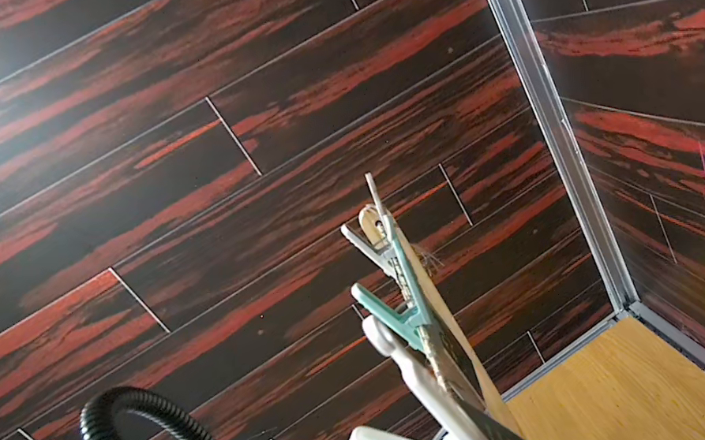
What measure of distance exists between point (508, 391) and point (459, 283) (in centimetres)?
21.9

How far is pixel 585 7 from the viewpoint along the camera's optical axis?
1.902 feet

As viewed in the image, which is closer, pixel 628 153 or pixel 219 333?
pixel 628 153

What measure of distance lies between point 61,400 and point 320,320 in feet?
1.203

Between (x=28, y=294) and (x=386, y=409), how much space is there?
52.7 cm

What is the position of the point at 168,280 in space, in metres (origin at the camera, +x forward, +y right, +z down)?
(0.881, -0.247, 0.087)

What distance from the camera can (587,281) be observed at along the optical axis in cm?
93.2

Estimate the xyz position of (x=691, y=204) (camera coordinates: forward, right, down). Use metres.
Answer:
(0.531, 0.383, -0.022)

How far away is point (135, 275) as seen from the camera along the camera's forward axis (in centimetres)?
87.7

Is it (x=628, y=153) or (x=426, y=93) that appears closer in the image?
(x=628, y=153)

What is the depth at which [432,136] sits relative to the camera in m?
0.855

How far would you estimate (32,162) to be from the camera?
839 mm

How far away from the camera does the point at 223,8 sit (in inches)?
31.73

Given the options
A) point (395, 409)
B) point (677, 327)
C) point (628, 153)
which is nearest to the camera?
point (628, 153)

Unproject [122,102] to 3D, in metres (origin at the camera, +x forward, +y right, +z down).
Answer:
(0.826, -0.273, -0.135)

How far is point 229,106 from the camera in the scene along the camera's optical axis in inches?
32.76

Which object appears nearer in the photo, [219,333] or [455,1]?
[455,1]

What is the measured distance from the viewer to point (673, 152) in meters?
0.518

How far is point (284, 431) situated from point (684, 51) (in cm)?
81.9

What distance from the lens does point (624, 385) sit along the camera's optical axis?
73.0 centimetres

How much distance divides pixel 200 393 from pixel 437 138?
529 mm

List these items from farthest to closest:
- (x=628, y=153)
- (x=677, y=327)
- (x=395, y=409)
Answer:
(x=395, y=409)
(x=677, y=327)
(x=628, y=153)

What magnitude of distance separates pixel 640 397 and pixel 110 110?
812 millimetres
